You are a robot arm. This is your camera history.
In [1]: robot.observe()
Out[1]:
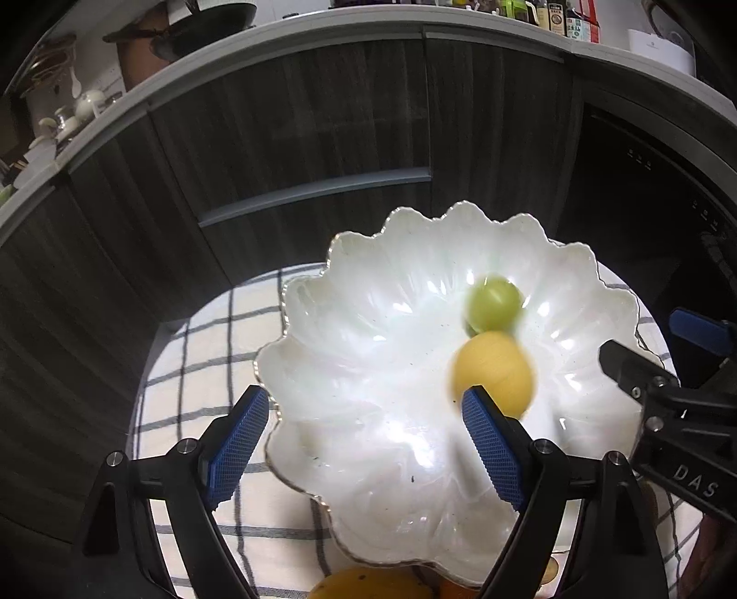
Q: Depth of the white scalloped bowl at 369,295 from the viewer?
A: 245 millimeters
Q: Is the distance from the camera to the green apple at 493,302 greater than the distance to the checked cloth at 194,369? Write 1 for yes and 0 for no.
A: 0
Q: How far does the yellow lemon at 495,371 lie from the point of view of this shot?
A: 154 millimeters
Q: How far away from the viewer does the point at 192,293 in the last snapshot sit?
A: 794 millimeters
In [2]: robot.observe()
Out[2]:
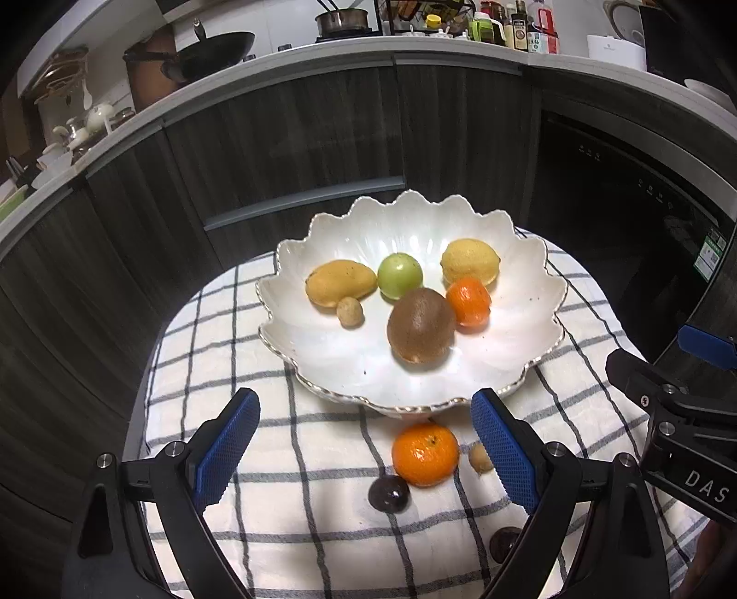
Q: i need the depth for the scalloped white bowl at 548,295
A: 222 millimeters
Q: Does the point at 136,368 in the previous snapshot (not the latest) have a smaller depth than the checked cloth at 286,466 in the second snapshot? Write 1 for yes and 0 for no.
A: 0
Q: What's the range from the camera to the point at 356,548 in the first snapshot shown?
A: 95 millimeters
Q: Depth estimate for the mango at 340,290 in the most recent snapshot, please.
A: 283 millimeters
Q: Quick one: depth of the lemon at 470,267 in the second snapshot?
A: 264 millimeters
